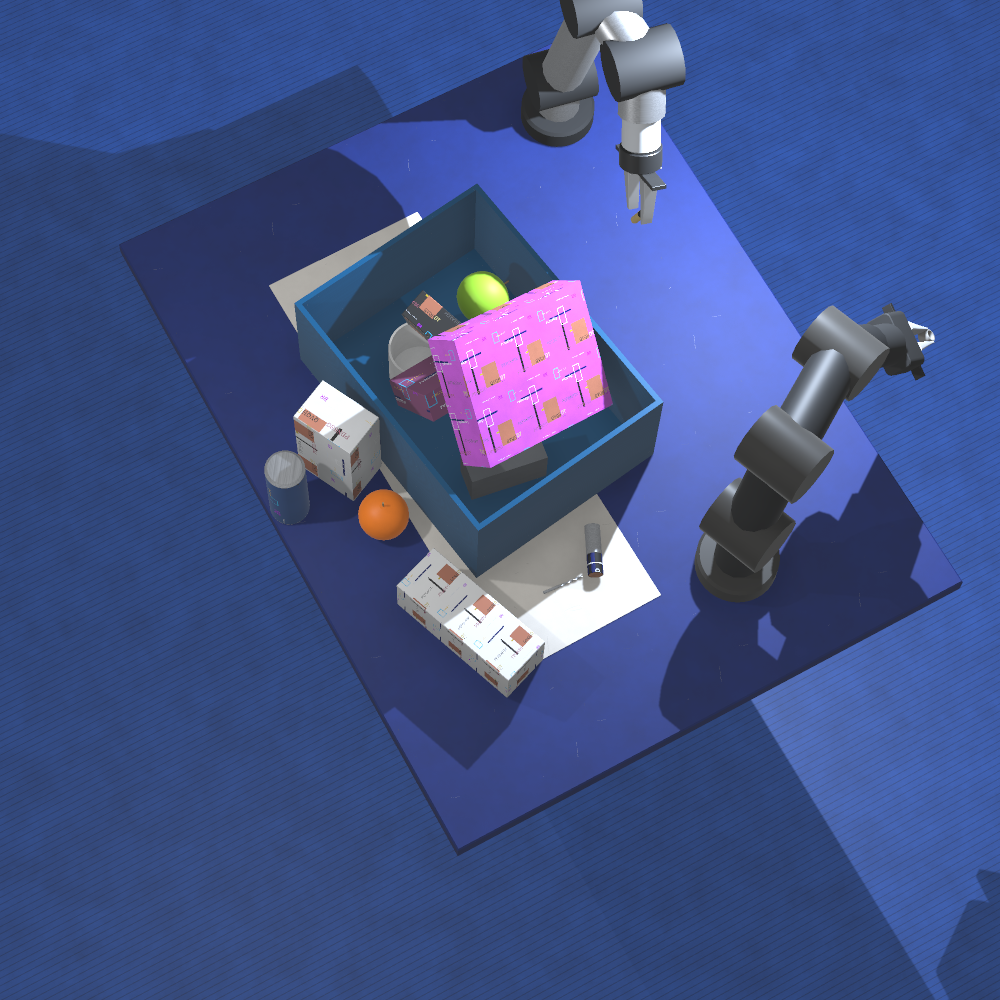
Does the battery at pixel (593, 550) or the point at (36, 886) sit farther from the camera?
The point at (36, 886).
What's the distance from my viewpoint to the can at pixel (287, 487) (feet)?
11.0 ft.
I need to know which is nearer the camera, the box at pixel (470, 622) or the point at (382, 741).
The box at pixel (470, 622).
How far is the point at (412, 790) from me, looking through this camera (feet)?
14.1 ft.
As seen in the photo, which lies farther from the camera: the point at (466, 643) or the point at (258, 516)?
The point at (258, 516).
